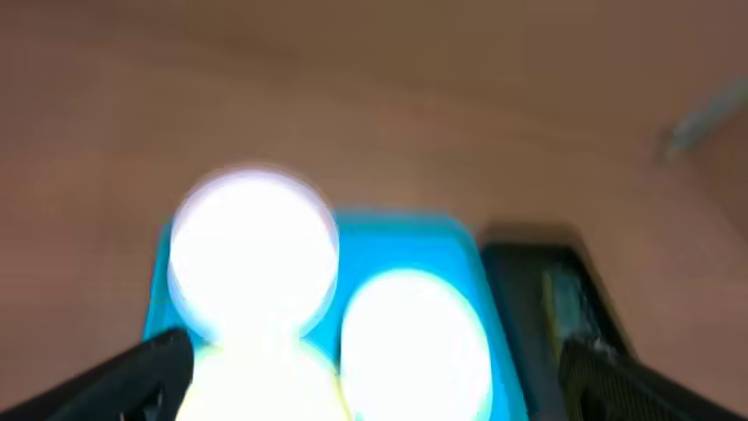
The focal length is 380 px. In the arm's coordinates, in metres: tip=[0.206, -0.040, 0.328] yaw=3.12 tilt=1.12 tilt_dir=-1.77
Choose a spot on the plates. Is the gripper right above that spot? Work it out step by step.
Plates: pixel (254, 253)
Spot straight below the gripper: below the image
Gap right in the image ≈ -0.035 m
Gap up in the image ≈ 0.203 m
Image right, in the arm's axes = (cos(yaw), sin(yaw)) = (cos(3.12), sin(3.12)) = (-1.000, 0.022)
Image up, in the arm's axes = (-sin(yaw), cos(yaw)) = (-0.022, -1.000)
Move = gap right · image right + gap up · image up = -0.035 · (-1.000, 0.022) + 0.203 · (-0.022, -1.000) = (0.031, -0.204) m
Goal = tip + move = (0.206, -0.040) + (0.031, -0.204) = (0.237, -0.244) m
Length of the move = √(0.031² + (-0.204)²) = 0.206 m
Lined up (within 0.02 m)? 0.206 ≥ 0.02, so no
